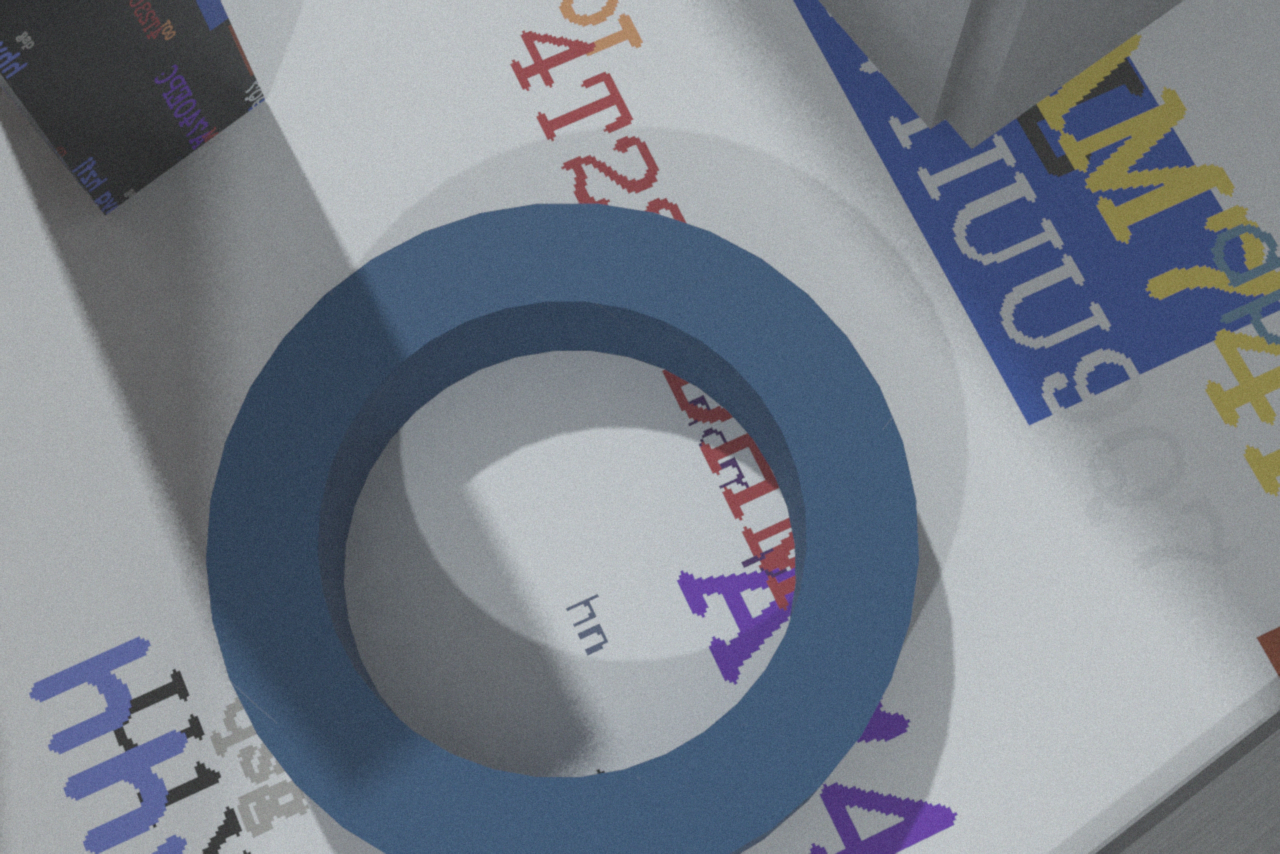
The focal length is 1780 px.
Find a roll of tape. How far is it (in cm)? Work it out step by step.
Location: (491, 318)
Endpoints: (208, 528), (917, 528)
Size in the image = 917 - 208 = 709 px
Real size: about 11.0 cm
Depth = focal length * real size / size in the image = 1780 * 11.0 / 709 = 27.6 cm
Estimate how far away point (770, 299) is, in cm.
28.8
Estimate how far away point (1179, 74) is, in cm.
32.5
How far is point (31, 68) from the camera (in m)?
0.272
